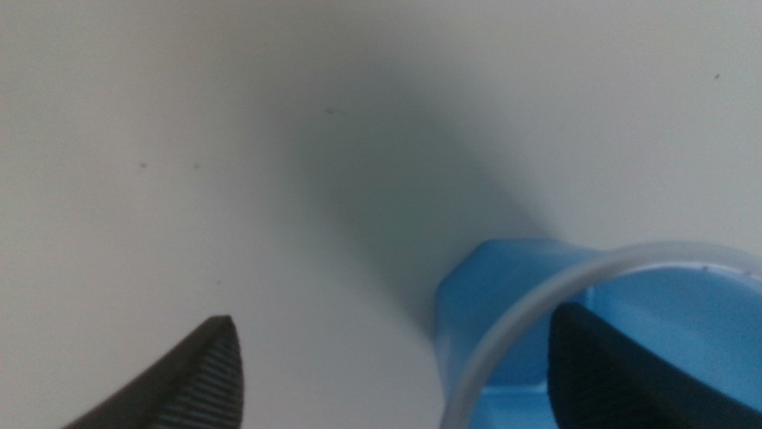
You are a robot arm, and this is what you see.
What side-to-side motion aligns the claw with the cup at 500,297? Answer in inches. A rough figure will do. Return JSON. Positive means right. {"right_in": 1}
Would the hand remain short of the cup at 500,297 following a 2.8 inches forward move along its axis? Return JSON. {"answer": false}
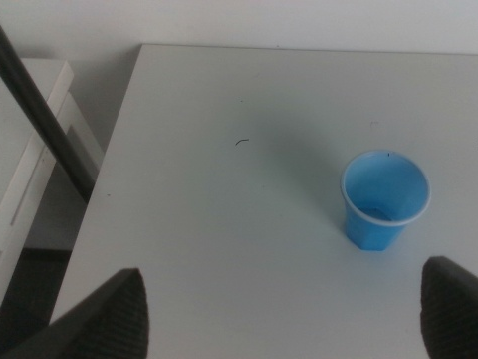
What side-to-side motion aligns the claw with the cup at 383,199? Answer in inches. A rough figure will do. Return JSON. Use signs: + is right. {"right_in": 4}
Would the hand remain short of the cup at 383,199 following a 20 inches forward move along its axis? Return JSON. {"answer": false}
